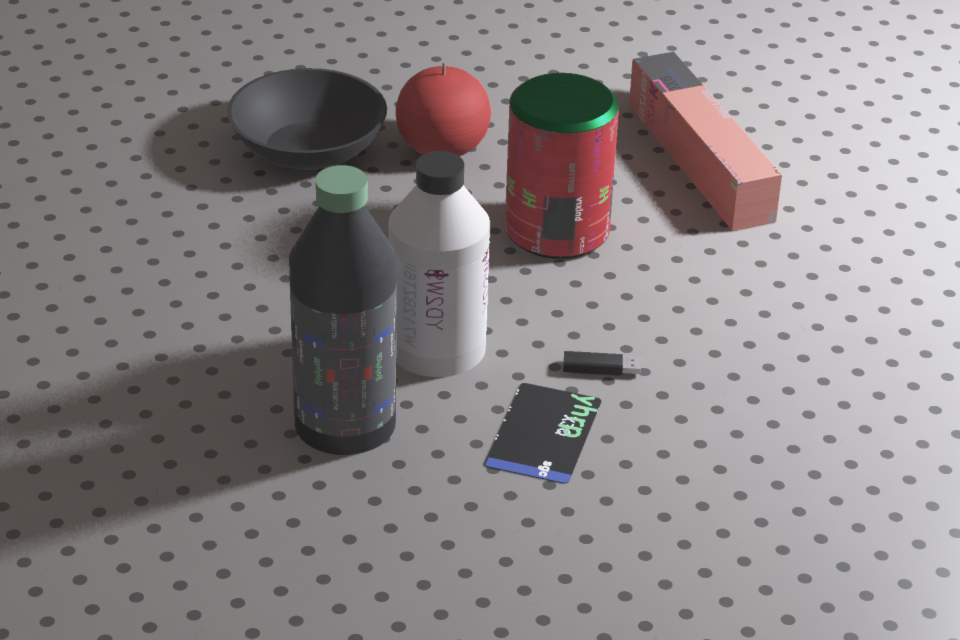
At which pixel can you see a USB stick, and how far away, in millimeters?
(600, 363), 1445 millimeters

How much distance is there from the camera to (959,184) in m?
1.639

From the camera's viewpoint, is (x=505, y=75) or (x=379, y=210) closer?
(x=379, y=210)

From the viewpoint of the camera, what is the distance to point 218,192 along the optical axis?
1.608m

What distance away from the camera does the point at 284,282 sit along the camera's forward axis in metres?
1.523

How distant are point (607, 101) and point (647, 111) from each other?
0.586 ft

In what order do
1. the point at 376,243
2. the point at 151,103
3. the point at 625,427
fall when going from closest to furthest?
the point at 376,243
the point at 625,427
the point at 151,103

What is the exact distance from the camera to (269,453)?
54.35 inches

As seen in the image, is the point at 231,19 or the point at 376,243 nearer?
the point at 376,243

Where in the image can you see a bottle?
(343, 321)

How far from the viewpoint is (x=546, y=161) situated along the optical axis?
1.501 meters

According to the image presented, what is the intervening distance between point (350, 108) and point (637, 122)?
21.7cm

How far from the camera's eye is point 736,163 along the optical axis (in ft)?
5.177

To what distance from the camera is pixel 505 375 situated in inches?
56.99

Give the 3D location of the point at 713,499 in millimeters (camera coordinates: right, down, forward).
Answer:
(141, 109, 1357)

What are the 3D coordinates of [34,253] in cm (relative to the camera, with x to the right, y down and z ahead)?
(-30.7, -4.6, 154.2)

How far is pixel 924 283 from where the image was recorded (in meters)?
1.540

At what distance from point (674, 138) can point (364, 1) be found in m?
0.329

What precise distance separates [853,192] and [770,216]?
7.8 centimetres
